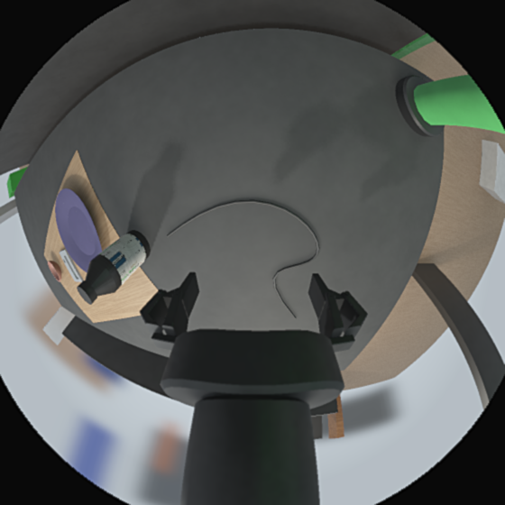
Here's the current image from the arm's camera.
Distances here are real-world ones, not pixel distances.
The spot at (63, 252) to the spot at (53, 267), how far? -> 14.5 centimetres
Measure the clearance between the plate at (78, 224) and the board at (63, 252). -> 5.3 centimetres
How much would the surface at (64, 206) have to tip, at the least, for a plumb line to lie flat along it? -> 68 deg
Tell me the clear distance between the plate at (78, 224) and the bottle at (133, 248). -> 5.6 centimetres
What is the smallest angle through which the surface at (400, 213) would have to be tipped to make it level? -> 0 deg
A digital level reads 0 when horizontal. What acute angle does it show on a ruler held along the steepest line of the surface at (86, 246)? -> 0 deg
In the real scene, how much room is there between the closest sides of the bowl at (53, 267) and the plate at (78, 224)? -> 21.9 centimetres
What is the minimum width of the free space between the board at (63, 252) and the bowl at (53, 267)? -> 9.0 centimetres
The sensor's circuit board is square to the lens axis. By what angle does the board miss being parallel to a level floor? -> 31 deg
